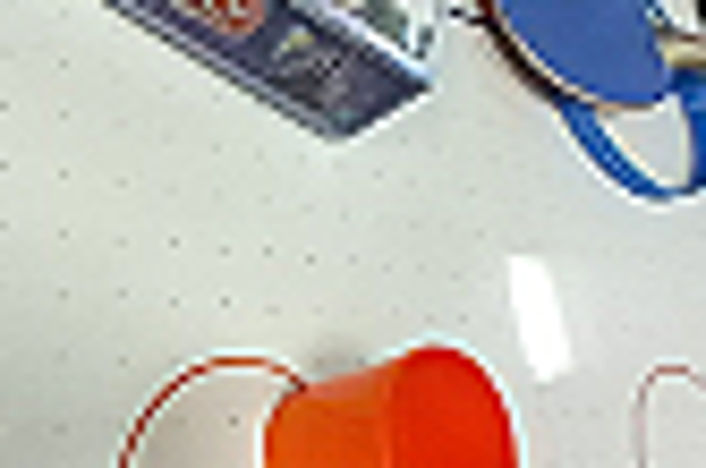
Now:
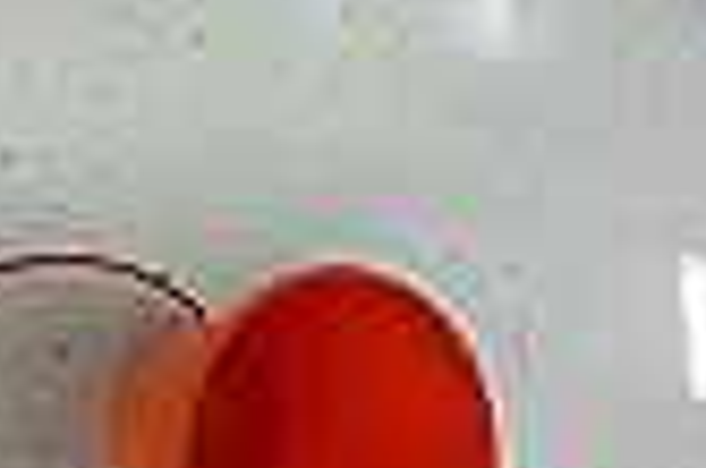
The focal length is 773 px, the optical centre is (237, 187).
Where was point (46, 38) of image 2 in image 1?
[181, 220]
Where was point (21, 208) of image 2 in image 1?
[191, 335]
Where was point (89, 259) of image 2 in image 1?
[236, 359]
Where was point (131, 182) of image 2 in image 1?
[245, 306]
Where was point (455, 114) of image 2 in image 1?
[412, 223]
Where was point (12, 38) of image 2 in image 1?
[162, 224]
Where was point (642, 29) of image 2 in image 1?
[504, 144]
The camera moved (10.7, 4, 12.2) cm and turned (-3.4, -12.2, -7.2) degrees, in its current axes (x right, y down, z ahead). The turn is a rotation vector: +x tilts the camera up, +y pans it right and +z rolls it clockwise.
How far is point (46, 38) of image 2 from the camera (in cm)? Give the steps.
Same point in image 1: (181, 220)
Lens distortion: small
With the camera's turn undone = (181, 220) rotated by (3.4, 12.2, 7.2) degrees = (345, 177)
Disparity in x = 345 - 46 = 299 px
Pixels from centre = 345 - 237 = 108 px
Depth = (focal length · move right - pixels from centre · move ahead) / disparity = (773 · 10.7 - 108 · 12.2) / 299 = (8271.1 - 1317.6) / 299 = 6953.5 / 299 = 23.3 cm
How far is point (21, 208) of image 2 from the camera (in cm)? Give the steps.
Same point in image 1: (191, 335)
Lens distortion: small
With the camera's turn undone = (191, 335) rotated by (3.4, 12.2, 7.2) degrees = (340, 292)
Disparity in x = 340 - 21 = 319 px
Pixels from centre = 340 - 237 = 103 px
Depth = (focal length · move right - pixels from centre · move ahead) / disparity = (773 · 10.7 - 103 · 12.2) / 319 = (8271.1 - 1256.6) / 319 = 7014.5 / 319 = 22.0 cm
